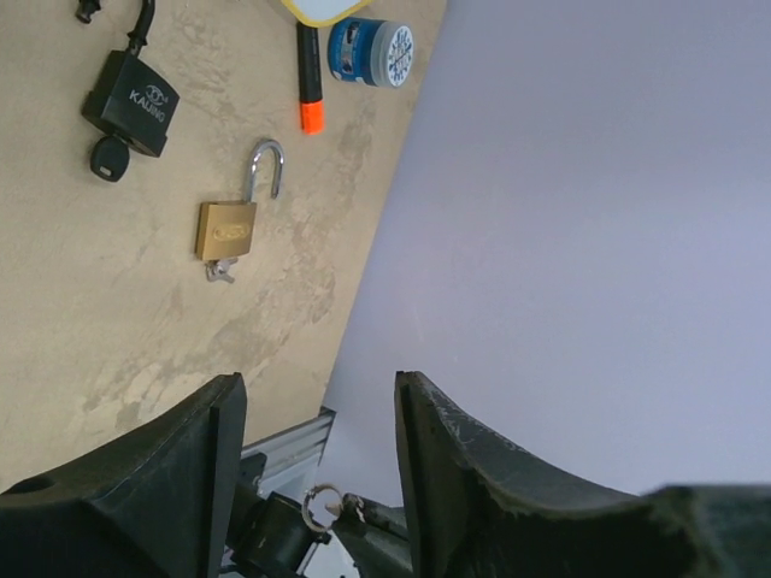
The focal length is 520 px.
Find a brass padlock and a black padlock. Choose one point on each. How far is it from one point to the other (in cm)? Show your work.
Brass padlock: at (229, 216), depth ~ 46.9 cm
Black padlock: at (129, 105), depth ~ 32.9 cm
Difference across the image ~ 6.0 cm
Depth difference = 46.9 - 32.9 = 14.0 cm
Total distance = sqrt(difference across the image**2 + depth difference**2) = sqrt(6.0**2 + 14.0**2) = 15.2 cm
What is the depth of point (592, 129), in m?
0.703
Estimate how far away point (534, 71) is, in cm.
74.1
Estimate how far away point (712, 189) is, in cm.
63.9
